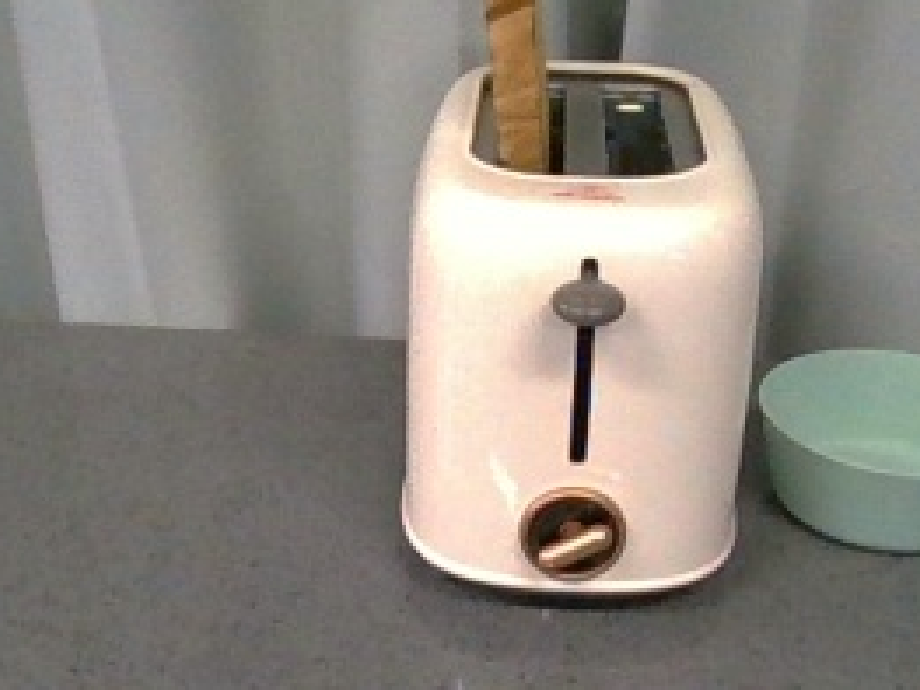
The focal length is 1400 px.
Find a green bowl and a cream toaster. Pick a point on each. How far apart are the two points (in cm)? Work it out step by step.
Green bowl: at (872, 488), depth ≈ 57.0 cm
Cream toaster: at (585, 295), depth ≈ 46.0 cm
Gap in the image plane ≈ 14.0 cm
Depth gap = 57.0 - 46.0 = 11.0 cm
Straight-line distance = sqrt(gap in the image plane^2 + depth gap^2) = sqrt(14.0^2 + 11.0^2) = 17.8 cm
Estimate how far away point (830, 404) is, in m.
0.663
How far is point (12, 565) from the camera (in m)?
0.580
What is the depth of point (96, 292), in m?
0.781
